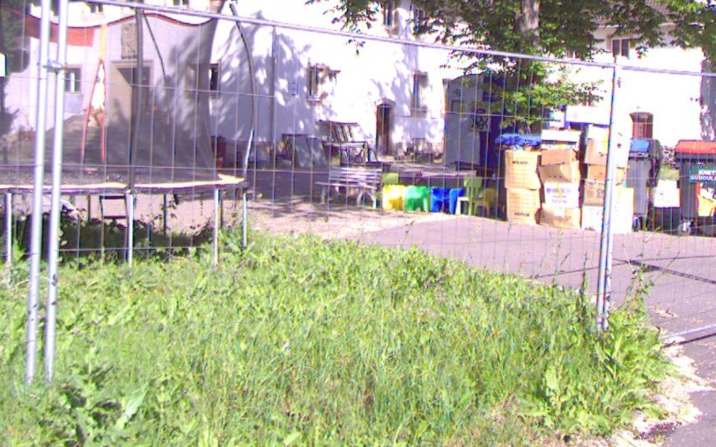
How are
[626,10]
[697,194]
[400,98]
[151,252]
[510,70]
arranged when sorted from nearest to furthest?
[151,252], [697,194], [510,70], [626,10], [400,98]

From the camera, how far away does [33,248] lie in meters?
8.01

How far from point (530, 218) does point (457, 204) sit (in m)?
2.18

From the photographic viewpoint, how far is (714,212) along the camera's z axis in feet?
43.6

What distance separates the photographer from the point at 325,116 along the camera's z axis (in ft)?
111

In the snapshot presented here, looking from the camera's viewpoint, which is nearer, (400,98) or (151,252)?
(151,252)

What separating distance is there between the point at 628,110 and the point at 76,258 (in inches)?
1815

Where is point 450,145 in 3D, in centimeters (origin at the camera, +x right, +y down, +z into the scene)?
(245, -200, 2301)

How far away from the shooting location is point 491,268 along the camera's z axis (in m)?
8.35

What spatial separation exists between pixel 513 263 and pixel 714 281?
1987mm

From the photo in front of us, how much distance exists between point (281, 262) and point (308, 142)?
79.6ft

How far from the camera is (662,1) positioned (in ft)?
51.7

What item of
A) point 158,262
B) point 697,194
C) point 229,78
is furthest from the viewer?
point 229,78

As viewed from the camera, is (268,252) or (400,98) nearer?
(268,252)

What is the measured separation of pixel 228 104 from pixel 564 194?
62.3 feet

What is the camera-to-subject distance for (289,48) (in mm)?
31597

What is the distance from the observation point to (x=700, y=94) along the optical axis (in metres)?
53.1

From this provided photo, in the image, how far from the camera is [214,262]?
25.6 ft

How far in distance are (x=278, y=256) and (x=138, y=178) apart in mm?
1768

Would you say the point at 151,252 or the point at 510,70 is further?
the point at 510,70

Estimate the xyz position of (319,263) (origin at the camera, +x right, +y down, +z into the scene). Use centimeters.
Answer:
(-34, 33, 769)

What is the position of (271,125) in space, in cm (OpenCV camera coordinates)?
(-314, -342, 3108)

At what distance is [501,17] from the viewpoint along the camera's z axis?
1598 cm
